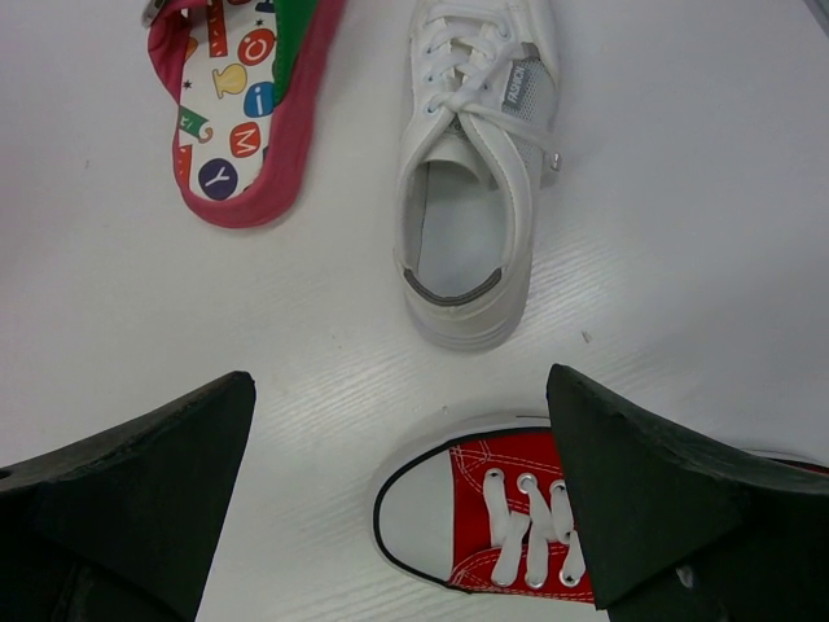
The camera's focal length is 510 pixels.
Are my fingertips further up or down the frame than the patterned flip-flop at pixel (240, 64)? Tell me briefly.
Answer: The fingertips are further down in the frame.
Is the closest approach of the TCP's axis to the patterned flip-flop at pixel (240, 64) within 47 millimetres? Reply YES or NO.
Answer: NO
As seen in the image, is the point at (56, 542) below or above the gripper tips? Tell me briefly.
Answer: In the image, the point at (56, 542) is below the gripper tips.
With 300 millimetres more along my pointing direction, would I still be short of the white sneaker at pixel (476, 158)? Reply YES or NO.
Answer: NO
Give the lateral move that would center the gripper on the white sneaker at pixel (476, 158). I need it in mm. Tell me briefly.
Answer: Something like 35 millimetres to the right.
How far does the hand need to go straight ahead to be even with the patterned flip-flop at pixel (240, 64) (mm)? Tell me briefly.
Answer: About 236 millimetres along the axis.
